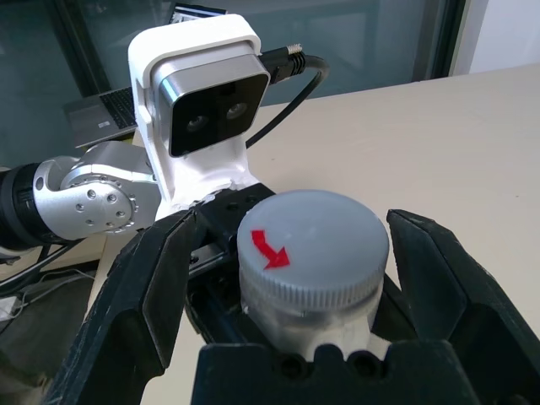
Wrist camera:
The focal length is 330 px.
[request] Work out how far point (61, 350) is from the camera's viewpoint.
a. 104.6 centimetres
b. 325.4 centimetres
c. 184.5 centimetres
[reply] a.
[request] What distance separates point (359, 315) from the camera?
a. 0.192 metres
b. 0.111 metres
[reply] b.
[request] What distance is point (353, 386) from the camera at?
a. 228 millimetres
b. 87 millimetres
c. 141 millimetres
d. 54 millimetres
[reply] d.
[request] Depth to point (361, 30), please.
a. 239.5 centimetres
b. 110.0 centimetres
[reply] b.
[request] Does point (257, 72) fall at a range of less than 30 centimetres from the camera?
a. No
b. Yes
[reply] b.
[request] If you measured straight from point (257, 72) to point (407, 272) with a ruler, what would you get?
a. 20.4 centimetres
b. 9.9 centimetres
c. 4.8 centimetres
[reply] b.
